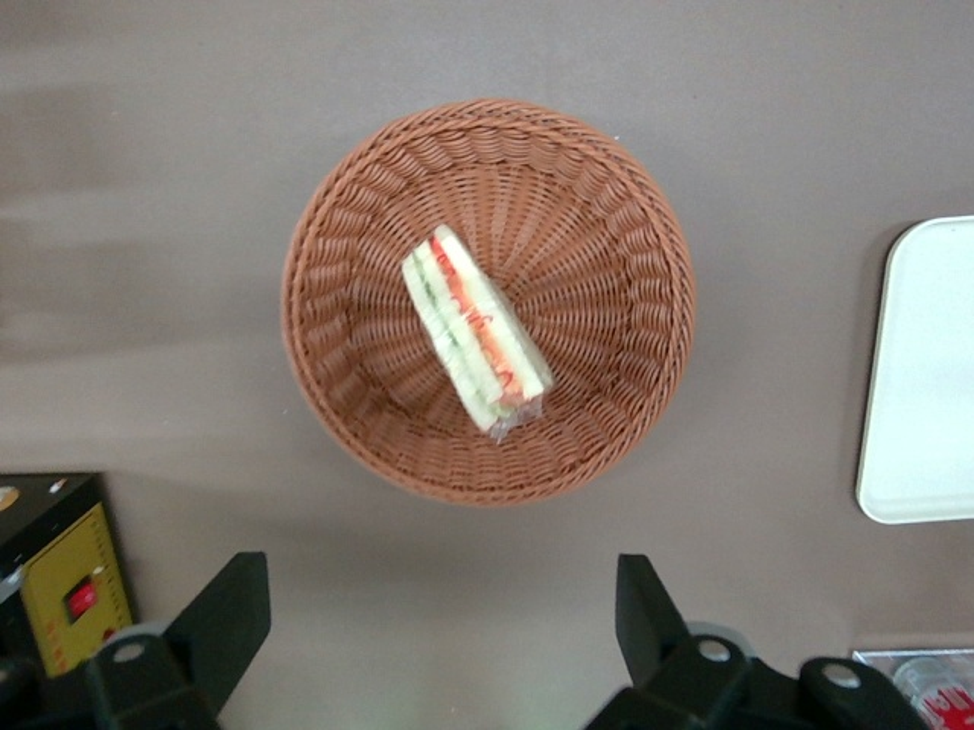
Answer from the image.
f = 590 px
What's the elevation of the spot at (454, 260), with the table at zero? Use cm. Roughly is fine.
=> 6
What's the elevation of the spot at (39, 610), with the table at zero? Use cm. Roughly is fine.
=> 10
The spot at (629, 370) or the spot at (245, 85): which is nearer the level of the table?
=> spot at (245, 85)
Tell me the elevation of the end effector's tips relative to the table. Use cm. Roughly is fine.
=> 32
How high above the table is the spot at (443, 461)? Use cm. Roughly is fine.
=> 3
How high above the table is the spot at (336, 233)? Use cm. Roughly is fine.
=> 4
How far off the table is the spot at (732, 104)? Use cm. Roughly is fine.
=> 0
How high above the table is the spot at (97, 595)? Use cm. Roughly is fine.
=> 5
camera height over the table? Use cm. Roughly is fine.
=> 46
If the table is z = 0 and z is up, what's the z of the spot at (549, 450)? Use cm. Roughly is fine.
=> 3
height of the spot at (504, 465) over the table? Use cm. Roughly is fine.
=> 3
